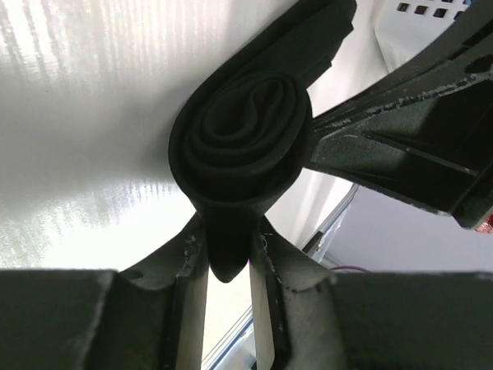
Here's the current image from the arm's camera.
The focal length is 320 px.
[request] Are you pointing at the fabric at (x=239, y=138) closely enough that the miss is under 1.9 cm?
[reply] No
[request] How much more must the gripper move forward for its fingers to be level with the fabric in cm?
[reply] About 1 cm along the axis.
